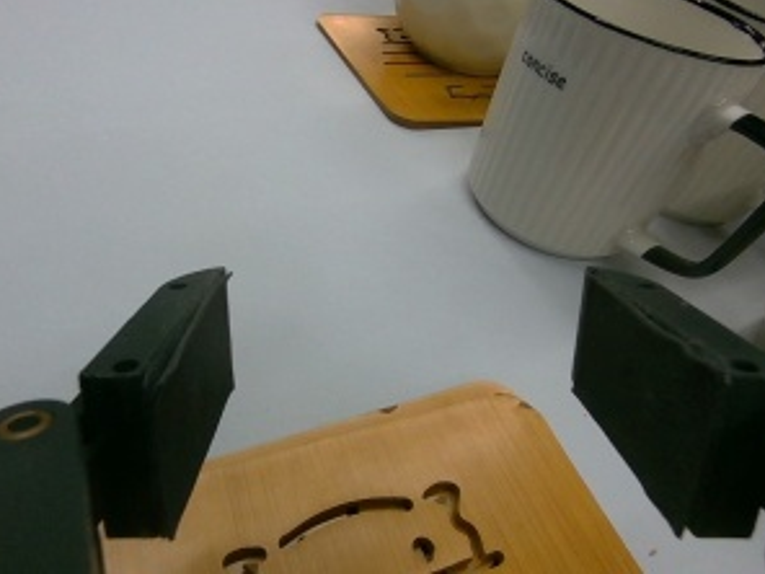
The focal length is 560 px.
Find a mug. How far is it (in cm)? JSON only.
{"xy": [631, 65], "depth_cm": 18.5}
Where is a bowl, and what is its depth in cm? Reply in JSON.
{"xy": [461, 6], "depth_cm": 30.9}
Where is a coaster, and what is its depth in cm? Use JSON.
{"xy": [430, 96], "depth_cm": 32.6}
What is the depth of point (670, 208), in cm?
28.0
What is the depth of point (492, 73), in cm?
35.2
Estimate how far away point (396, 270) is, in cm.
22.3
